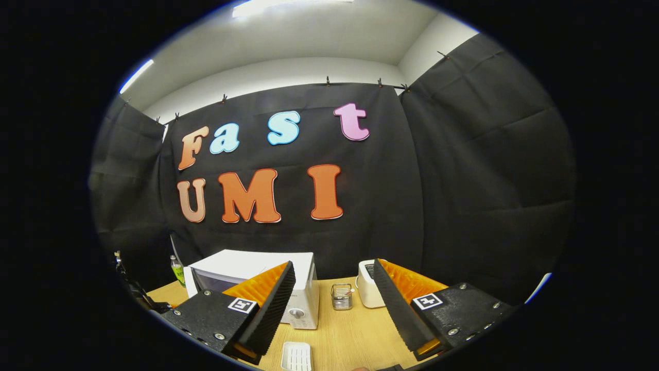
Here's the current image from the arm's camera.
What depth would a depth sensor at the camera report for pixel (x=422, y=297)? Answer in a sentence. The depth is 6.5 centimeters.
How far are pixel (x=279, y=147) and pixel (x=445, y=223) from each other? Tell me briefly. Roughly 96.6 centimeters in a straight line.
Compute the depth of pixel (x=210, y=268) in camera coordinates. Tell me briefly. 35.7 centimeters, roughly.
